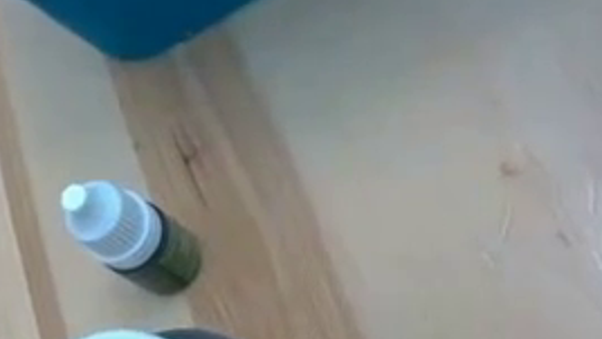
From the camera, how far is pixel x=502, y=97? 18.7 centimetres
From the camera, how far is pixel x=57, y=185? 21.2 centimetres
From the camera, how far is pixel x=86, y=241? 15.5 centimetres
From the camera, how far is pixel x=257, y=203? 19.3 centimetres
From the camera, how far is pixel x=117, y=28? 20.1 centimetres
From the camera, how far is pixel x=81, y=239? 15.4 centimetres
